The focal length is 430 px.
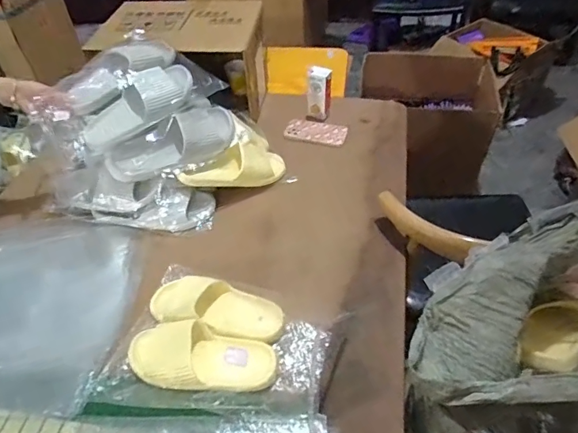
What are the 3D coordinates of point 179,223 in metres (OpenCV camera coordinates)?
(-0.229, 0.015, 0.908)

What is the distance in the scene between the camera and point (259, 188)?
0.969 m

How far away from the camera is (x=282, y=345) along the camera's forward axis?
74.3 cm

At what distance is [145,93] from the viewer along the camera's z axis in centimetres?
83.4

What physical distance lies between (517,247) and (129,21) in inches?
39.21

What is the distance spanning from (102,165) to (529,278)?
2.542ft

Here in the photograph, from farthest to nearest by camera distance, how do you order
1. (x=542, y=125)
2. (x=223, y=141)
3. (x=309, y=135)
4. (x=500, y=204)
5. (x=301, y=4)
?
(x=301, y=4)
(x=542, y=125)
(x=500, y=204)
(x=309, y=135)
(x=223, y=141)

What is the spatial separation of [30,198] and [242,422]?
2.442 feet

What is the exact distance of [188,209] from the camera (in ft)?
3.017

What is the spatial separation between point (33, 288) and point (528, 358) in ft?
2.877

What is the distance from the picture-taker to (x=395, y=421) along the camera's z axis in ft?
2.160

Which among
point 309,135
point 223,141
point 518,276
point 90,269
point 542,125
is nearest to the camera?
point 518,276

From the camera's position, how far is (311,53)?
4.598ft

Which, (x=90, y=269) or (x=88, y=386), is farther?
(x=90, y=269)

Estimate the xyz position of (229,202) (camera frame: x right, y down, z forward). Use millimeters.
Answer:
(-131, -31, 957)

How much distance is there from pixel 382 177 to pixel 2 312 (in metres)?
0.815

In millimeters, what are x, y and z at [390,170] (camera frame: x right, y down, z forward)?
(238, -109, 1013)

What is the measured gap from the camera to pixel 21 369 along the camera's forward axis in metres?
0.720

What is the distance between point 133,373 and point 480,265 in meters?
0.552

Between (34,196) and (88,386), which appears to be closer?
(88,386)

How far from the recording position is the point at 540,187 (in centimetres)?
173.2

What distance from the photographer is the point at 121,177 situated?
33.38 inches
